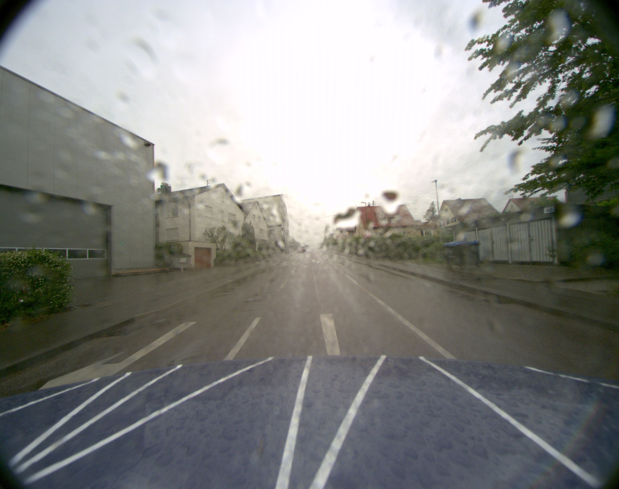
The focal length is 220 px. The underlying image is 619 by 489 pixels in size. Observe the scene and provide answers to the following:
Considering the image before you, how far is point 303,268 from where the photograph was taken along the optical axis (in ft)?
54.1

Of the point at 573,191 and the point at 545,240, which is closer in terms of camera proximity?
the point at 573,191

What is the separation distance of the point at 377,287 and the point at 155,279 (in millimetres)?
12801

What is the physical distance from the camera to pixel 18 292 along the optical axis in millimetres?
4887

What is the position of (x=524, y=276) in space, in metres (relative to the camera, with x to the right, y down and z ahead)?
(7.74, 1.08, 7.89)

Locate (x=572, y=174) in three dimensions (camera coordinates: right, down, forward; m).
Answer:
(6.85, -1.90, 5.69)

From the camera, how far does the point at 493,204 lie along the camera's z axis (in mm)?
46191

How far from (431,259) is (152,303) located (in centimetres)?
1589

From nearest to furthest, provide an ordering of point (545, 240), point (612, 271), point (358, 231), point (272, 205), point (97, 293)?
point (612, 271)
point (545, 240)
point (97, 293)
point (358, 231)
point (272, 205)

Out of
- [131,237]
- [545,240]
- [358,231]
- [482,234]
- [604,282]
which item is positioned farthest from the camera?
[358,231]

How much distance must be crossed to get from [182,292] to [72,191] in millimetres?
11531

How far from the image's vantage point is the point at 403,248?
2130 centimetres

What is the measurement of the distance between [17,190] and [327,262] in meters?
19.5

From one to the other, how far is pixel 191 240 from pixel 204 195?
5694mm

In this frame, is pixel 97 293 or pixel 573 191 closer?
pixel 573 191

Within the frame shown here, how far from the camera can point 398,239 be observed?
2144 centimetres

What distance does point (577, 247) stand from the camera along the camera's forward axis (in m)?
7.36

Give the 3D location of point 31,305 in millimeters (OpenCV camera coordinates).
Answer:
(-6470, 1341, 5031)

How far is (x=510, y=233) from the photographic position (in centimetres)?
971

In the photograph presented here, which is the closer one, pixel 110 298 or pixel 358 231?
pixel 110 298

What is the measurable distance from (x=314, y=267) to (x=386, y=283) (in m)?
7.87

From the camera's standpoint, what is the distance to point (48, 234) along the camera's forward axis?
12.5 meters

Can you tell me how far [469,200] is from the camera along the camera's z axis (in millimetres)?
47507
